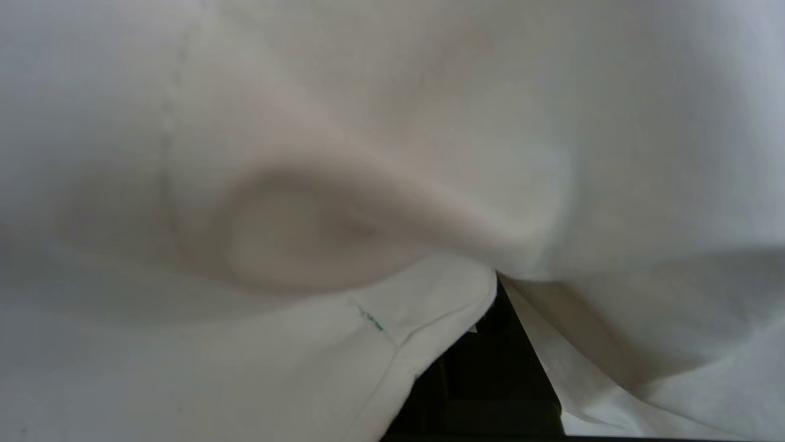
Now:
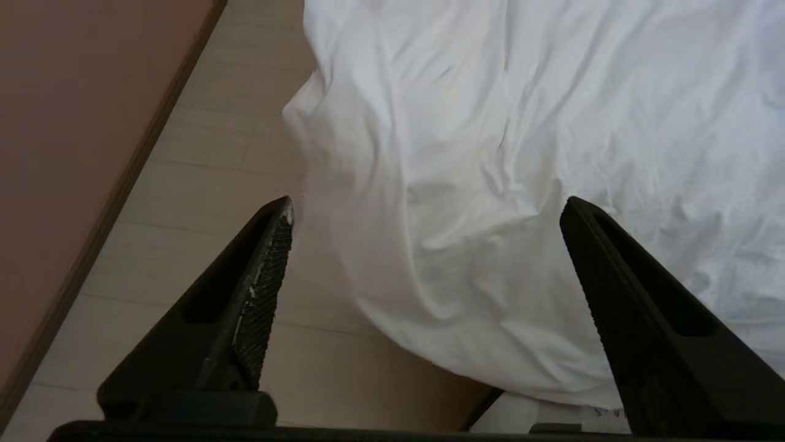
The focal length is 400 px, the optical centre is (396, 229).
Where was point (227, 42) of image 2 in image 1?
out of view
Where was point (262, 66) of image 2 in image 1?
out of view
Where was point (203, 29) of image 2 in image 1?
out of view
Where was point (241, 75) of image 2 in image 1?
out of view
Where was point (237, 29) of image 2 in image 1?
out of view
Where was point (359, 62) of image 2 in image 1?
out of view
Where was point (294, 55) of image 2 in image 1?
out of view
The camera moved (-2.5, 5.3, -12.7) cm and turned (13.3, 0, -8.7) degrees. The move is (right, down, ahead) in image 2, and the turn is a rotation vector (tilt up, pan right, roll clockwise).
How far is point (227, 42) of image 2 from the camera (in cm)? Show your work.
In image 1: out of view, so can't triangulate
Depth by eye ≈ 121.9 cm
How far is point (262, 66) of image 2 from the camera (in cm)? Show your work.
In image 1: out of view, so can't triangulate
Depth by eye ≈ 118.5 cm
